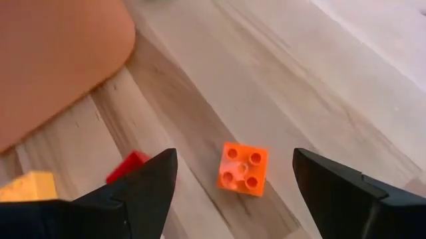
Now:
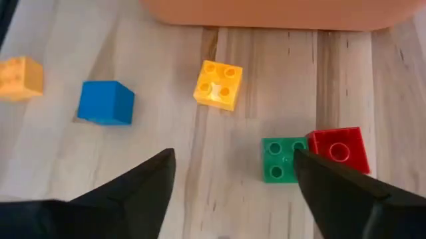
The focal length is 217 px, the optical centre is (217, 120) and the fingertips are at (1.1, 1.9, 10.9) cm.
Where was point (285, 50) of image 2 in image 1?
[75, 125]
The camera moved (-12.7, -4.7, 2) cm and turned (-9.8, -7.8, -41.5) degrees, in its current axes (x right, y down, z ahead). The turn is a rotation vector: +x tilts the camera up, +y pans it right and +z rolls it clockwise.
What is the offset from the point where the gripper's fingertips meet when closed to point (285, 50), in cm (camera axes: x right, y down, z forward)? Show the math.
Same point in image 1: (75, 125)
Lens distortion: small
With the camera's turn undone = (75, 125) rotated by (9.8, 7.8, 41.5) degrees = (150, 8)
Disparity in x = 150 − 285 = -135 px
Pixels from centre = 150 − 217 = -67 px
Depth = (focal length × move right − pixels from centre × move ahead) ÷ disparity = (217 × (-12.7) − (-67) × 2) ÷ (-135) = (-2755.9 − (-134)) ÷ (-135) = -2621.9 ÷ (-135) = 19.4 cm
Right of the camera = (x − centre x) × depth ÷ focal length = (285 − 217) × 19.4 ÷ 217 = 6.1 cm
Down from the camera = (y − centre y) × depth ÷ focal length = (50 − 120) × 19.4 ÷ 217 = -6.3 cm
Offset = (right, down, depth) − fingertips = (6.1, -6.3, 19.4) − (1.1, 1.9, 10.9) = (5.0, -8.2, 8.5) cm
Between the fingers? no
